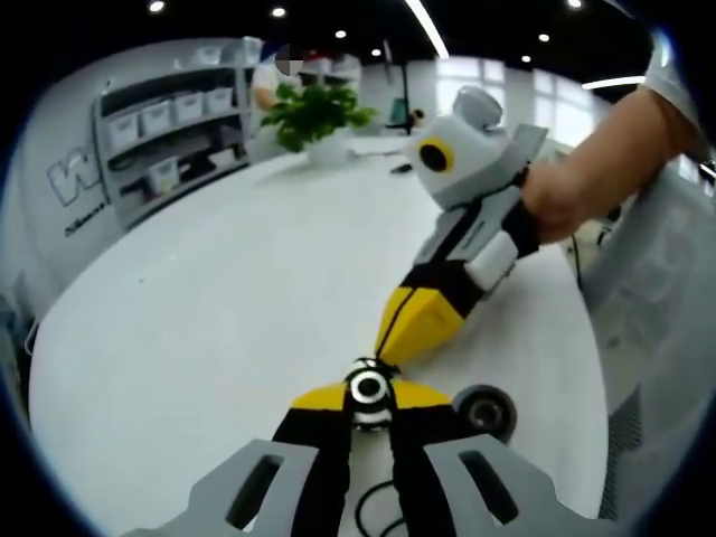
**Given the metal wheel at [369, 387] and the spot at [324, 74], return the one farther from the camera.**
The spot at [324, 74]

